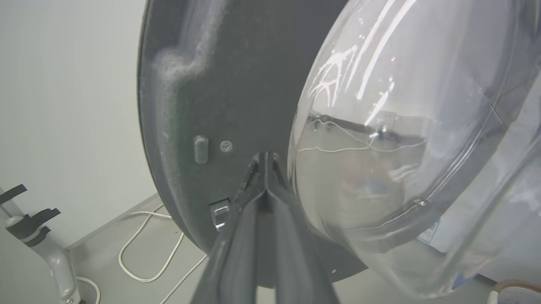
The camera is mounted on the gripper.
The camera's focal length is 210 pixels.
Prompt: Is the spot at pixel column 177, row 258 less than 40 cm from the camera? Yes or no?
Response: no

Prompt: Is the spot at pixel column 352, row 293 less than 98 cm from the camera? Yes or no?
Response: yes

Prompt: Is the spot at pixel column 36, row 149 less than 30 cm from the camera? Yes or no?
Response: no

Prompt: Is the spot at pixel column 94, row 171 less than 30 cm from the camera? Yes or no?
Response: no

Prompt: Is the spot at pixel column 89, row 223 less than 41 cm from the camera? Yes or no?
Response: no

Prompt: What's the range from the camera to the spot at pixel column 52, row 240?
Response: 68.0 cm

